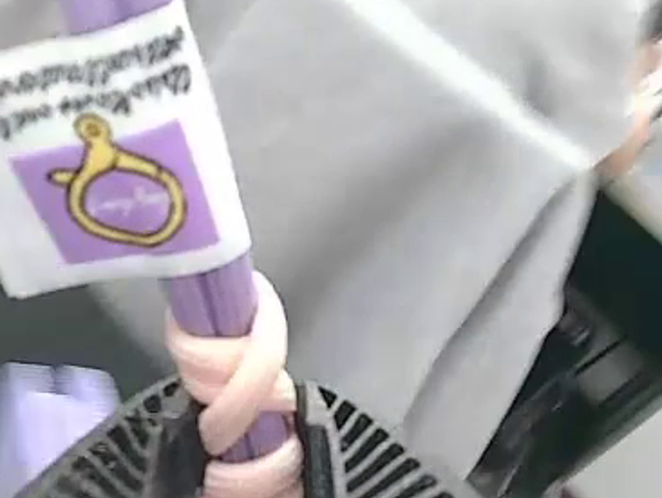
In this image, the depth of the pink coil at <230, 471> is roughly 12.4 centimeters.
The spot at pixel <67, 348> has a depth from the camera of 49.3 centimeters.
Comparing the spot at pixel <80, 133> and the spot at pixel <624, 477>, the smaller distance from the camera belongs to the spot at pixel <80, 133>.
Looking through the camera, the spot at pixel <612, 330> is about 174.1 centimeters away.
The estimated distance from the spot at pixel <80, 133> to the pink coil at <230, 471> is 5.8 centimeters.
